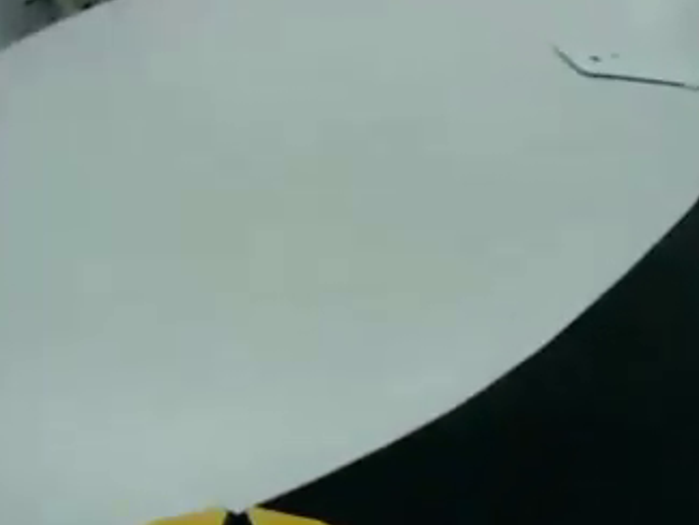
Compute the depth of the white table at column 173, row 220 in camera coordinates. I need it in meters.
0.236
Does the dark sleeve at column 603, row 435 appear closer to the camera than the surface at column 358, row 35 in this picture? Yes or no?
yes
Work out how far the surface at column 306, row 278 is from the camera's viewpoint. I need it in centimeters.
20.2
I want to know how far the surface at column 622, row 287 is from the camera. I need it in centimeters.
18.6
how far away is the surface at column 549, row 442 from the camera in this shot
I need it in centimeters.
14.0
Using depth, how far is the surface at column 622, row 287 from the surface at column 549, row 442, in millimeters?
89
